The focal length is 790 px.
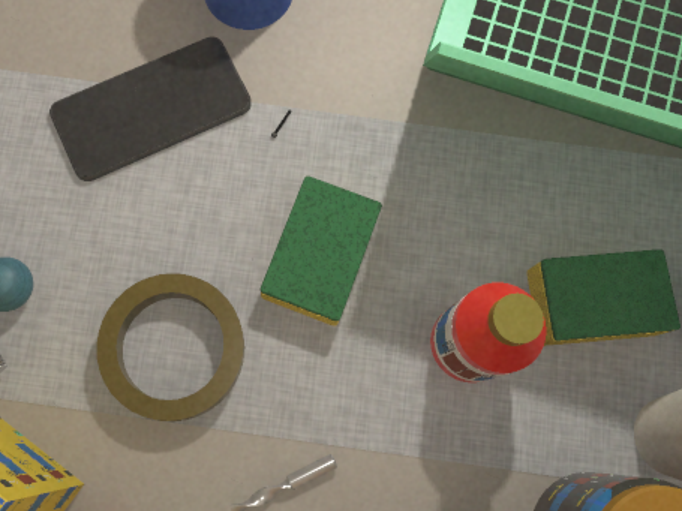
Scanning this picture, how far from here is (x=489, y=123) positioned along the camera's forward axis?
0.645 metres

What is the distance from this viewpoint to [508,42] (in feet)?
2.126

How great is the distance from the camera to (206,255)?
23.67 inches

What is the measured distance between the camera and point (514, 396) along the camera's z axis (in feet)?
1.957

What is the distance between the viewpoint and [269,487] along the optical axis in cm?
55.9

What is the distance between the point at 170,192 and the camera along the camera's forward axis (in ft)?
2.002

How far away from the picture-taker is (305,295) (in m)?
0.570

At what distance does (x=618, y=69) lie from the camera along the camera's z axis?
65.0 centimetres

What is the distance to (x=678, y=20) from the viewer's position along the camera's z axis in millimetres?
664
